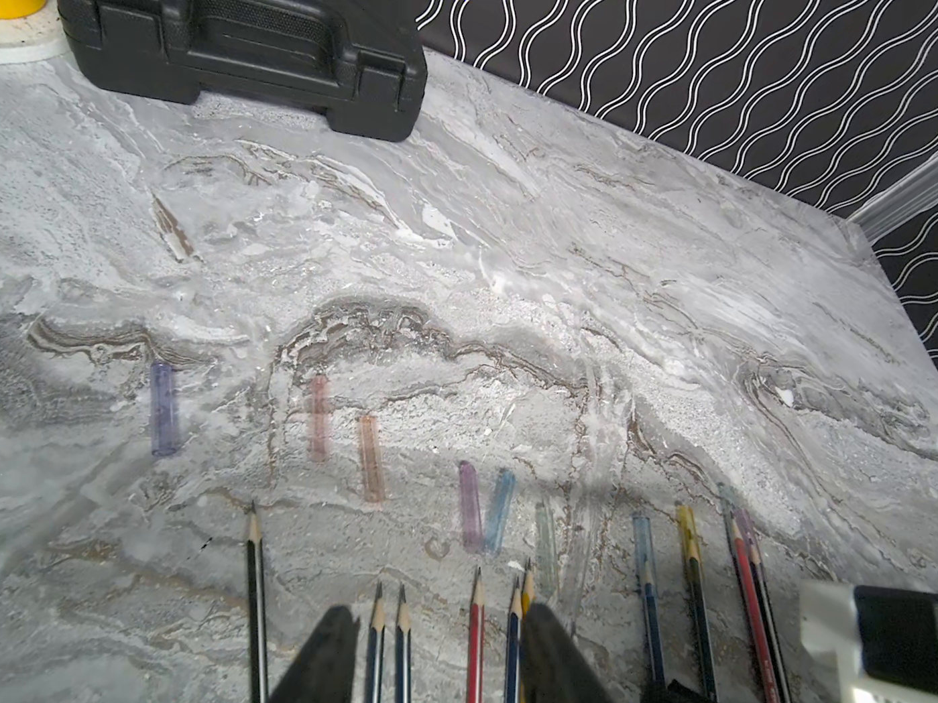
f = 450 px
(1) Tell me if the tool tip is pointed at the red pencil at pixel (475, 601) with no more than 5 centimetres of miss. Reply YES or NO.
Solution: NO
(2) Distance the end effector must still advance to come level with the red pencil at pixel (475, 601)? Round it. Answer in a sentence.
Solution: The axial distance from the jaws to the red pencil at pixel (475, 601) is 4 inches.
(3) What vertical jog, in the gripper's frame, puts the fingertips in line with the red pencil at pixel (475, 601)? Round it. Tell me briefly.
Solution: It's 5 inches down in the gripper's frame.
